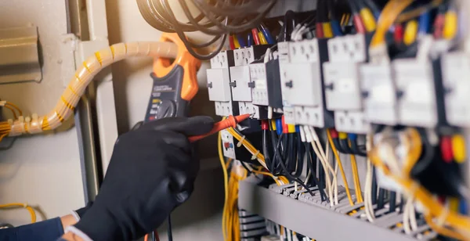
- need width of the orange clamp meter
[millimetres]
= 76
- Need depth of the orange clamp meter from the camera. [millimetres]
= 1127
